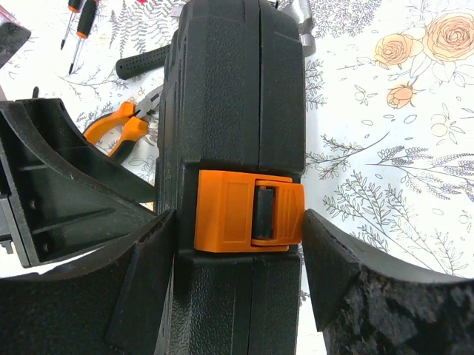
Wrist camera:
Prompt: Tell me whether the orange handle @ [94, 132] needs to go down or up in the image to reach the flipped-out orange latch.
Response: down

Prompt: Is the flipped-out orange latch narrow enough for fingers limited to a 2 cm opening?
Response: no

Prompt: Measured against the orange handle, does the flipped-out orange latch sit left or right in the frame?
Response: right

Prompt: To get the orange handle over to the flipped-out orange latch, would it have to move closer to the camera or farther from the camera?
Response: closer

